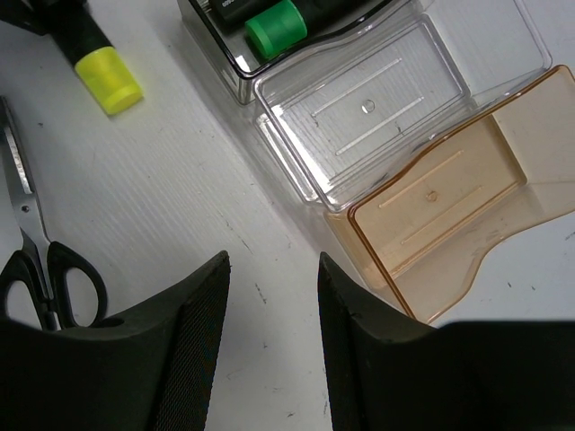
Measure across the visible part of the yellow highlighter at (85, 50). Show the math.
Physical size ~ 2.6 cm
Endpoints: (69, 61), (106, 36)
Size in the image = sqrt((106 - 69)**2 + (61 - 36)**2) = 45 px
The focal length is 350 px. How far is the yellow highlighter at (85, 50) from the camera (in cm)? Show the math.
Distance = focal length * physical size / size in the image = 350 * 2.6 / 45 = 20.2 cm
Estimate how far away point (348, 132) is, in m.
0.25
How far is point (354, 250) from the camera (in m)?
0.25
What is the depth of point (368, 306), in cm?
9.0
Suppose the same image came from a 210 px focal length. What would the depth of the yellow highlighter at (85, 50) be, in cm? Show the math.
Distance = focal length * physical size / size in the image = 210 * 2.6 / 45 = 12.1 cm
